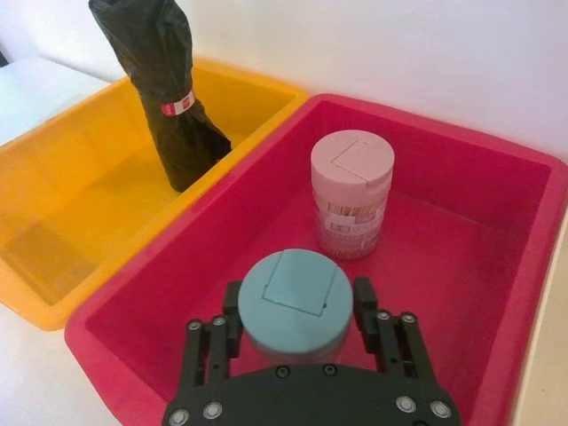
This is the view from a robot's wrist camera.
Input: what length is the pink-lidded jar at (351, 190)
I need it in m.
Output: About 0.088 m
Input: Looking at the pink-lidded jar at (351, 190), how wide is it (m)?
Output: About 0.046 m
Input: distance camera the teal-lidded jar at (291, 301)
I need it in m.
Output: About 0.150 m
